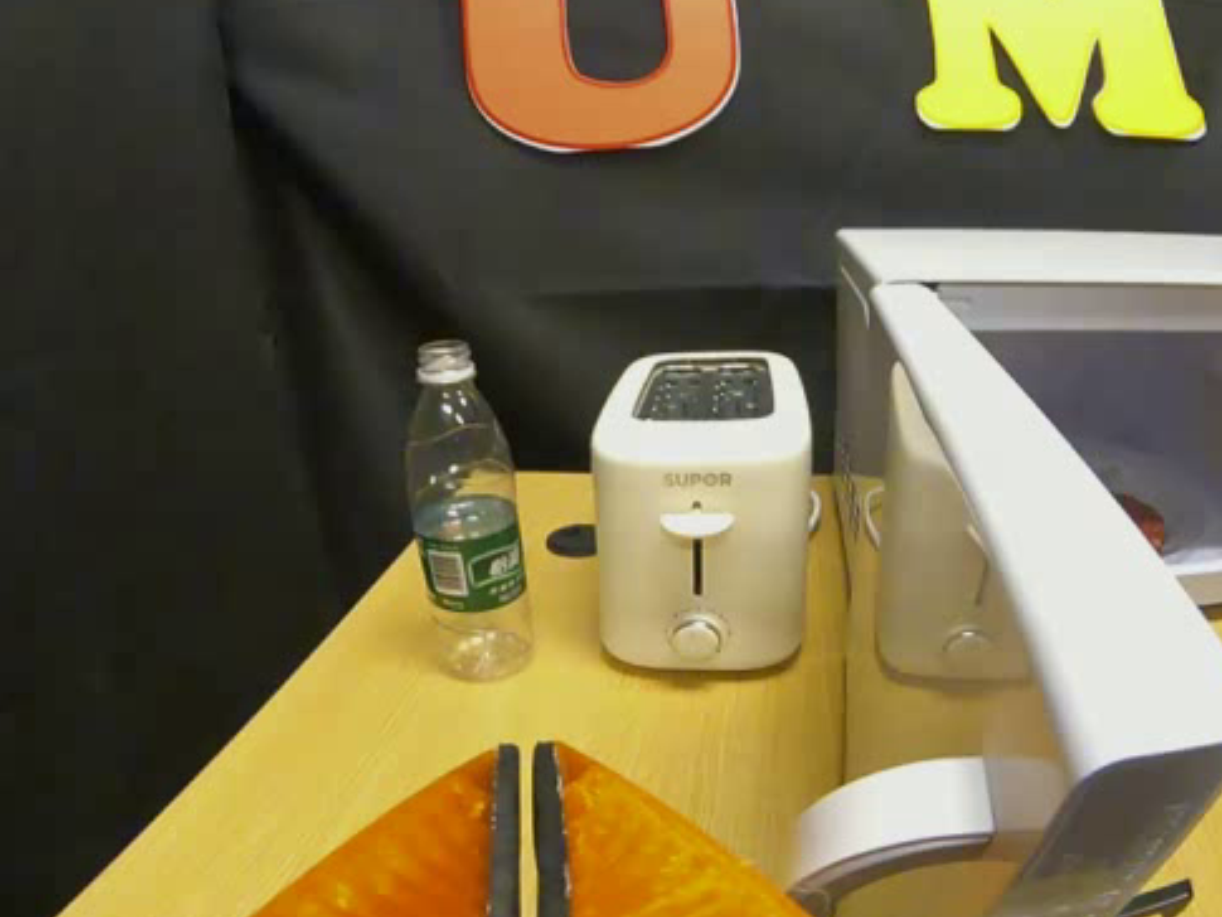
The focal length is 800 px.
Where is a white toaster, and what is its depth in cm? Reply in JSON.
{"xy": [699, 432], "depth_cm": 39.7}
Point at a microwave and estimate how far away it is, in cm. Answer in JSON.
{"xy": [1034, 772], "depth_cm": 8.6}
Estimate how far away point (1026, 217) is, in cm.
66.6
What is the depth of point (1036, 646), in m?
0.095
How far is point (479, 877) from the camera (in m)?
0.094
